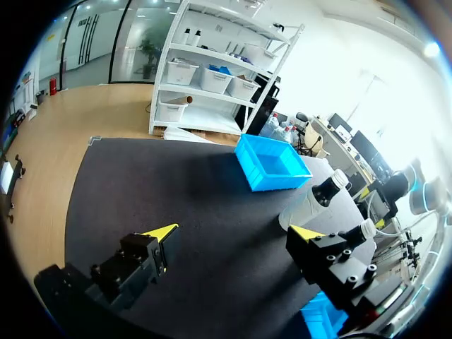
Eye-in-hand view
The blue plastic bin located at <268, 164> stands 72 millimeters high.
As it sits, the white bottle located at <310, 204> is 191 millimeters tall.
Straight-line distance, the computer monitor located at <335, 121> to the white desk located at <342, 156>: 745 millimeters.
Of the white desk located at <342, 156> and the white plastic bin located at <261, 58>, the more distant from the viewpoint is the white desk.
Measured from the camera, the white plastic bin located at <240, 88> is 1362 millimeters away.
